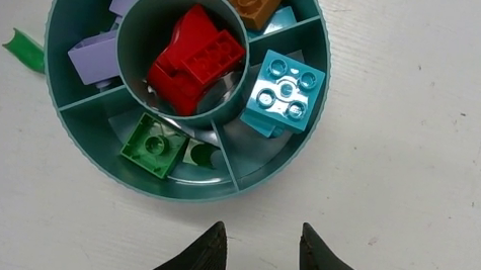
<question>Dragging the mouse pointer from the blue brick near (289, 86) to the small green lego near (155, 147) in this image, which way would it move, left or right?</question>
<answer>left</answer>
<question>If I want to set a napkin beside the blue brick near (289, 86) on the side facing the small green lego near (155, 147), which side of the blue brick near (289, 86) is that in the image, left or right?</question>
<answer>left</answer>
